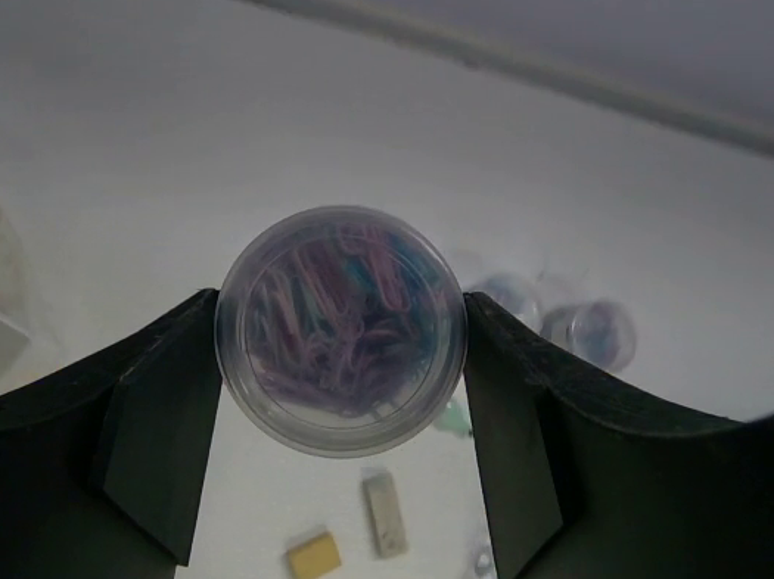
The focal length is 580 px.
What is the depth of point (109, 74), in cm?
44.9
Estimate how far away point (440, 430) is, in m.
0.446
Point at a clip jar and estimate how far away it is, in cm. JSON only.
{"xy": [339, 320], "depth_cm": 13.7}
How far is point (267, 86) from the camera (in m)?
0.485
